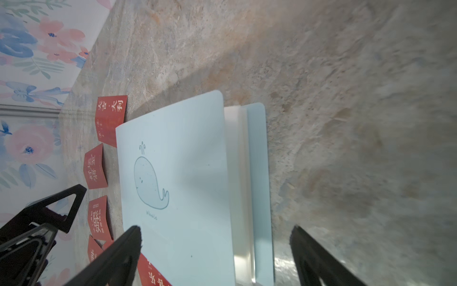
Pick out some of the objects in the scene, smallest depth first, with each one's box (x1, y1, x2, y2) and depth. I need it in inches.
light blue notebook: [116, 91, 273, 286], 5.2 in
red paper card: [95, 95, 127, 148], 12.5 in
red paper card: [88, 195, 112, 241], 14.9 in
red paper card: [83, 143, 108, 189], 15.1 in
red paper card: [88, 235, 103, 263], 16.4 in

